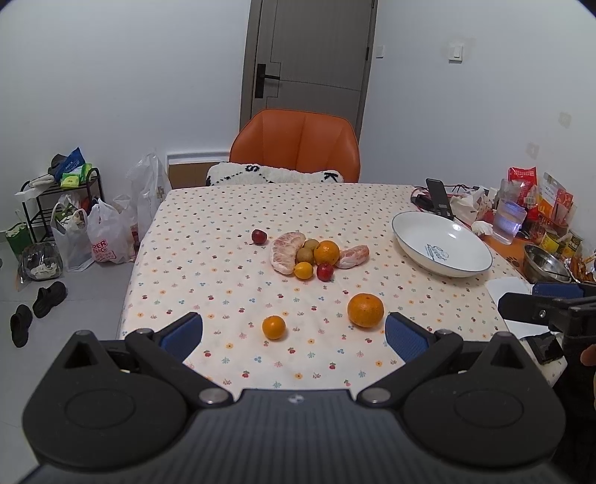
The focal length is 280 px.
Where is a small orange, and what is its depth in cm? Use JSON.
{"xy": [273, 327], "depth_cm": 28.3}
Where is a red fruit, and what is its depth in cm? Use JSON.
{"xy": [325, 271], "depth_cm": 37.7}
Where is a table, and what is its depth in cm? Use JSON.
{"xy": [209, 223], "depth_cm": 48.7}
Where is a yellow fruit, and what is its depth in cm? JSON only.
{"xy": [304, 270], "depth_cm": 37.4}
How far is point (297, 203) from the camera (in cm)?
59.9
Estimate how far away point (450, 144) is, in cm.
113.9
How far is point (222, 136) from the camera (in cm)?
168.7
